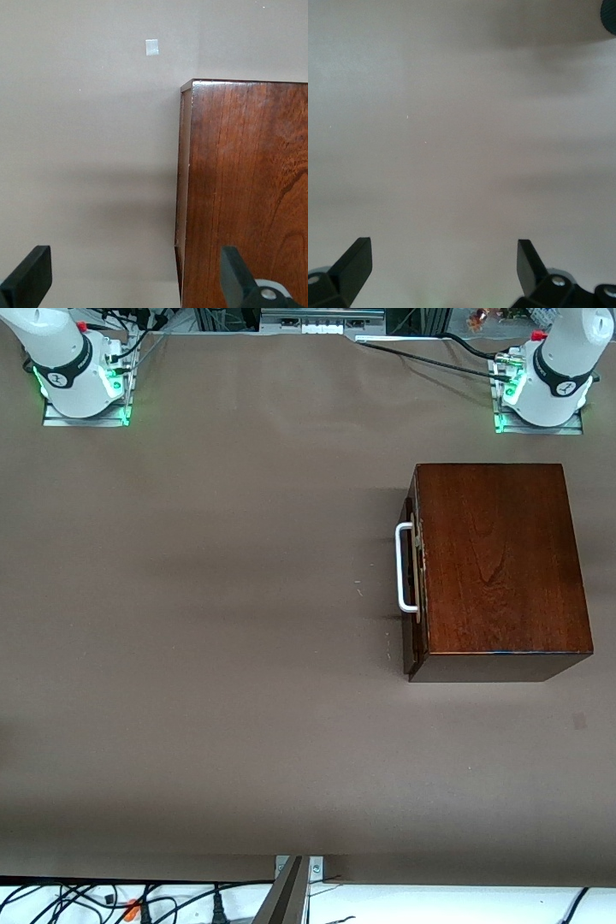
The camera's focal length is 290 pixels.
The depth at the wooden box at column 278, row 192 is 0.387 m.
For the fingers to line up with the wooden box at column 278, row 192, the hand should shift 0.178 m to the right.
